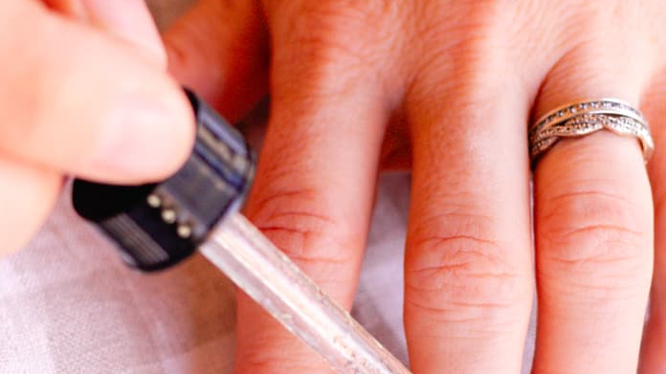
The real-world length of the ring at pixel (x=588, y=124) comes to approximately 2.1 cm.
From the look of it, the dropper pipette at pixel (x=255, y=269) is 22.1 cm from the camera.
Of the two, the ring at pixel (x=588, y=124) and the black dropper cap at pixel (x=175, y=197), the one nearest the camera is the black dropper cap.
